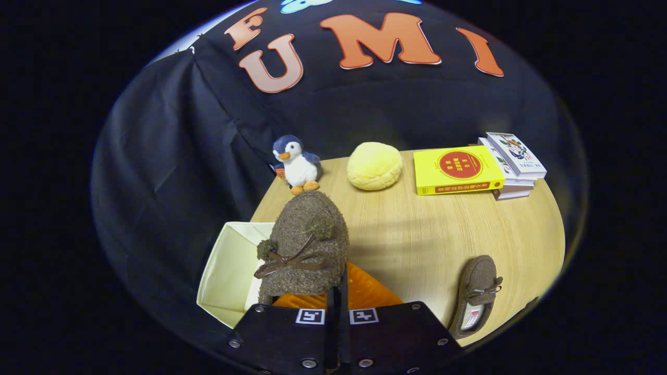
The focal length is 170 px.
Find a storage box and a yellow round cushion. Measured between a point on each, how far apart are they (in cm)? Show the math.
Storage box: pixel (229, 271), depth: about 31.3 cm
Yellow round cushion: pixel (374, 165), depth: about 44.6 cm
Gap in the image plane: about 47.4 cm
Depth gap = 44.6 - 31.3 = 13.3 cm
Distance = sqrt(gap in the image plane^2 + depth gap^2) = sqrt(47.4^2 + 13.3^2) = 49.2 cm
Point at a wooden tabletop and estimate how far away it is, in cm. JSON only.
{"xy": [416, 235], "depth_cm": 37.2}
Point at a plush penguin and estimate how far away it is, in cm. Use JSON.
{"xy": [295, 164], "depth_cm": 55.7}
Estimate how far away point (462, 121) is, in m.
0.46
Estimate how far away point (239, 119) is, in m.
0.77
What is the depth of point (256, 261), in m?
0.39
